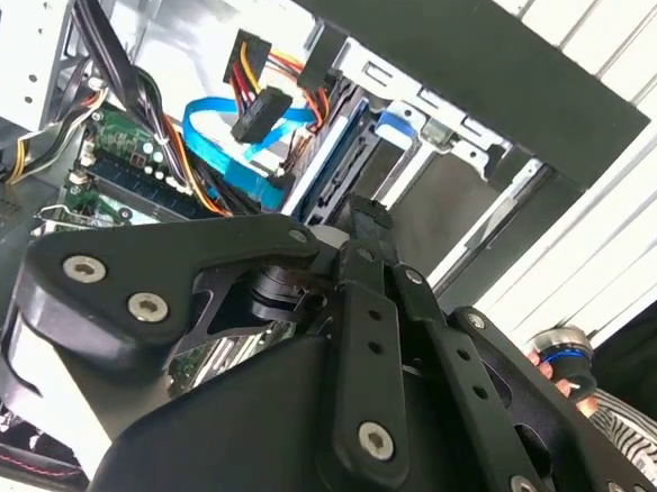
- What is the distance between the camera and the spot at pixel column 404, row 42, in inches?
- 6.4 inches
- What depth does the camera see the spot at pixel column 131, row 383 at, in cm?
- 7.2 centimetres
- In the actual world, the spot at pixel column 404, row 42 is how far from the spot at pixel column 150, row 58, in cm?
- 24.6 centimetres
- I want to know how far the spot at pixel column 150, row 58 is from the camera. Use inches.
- 13.2 inches
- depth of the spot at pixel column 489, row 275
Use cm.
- 21.6 centimetres
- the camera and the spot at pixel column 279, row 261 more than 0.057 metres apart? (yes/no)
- Yes
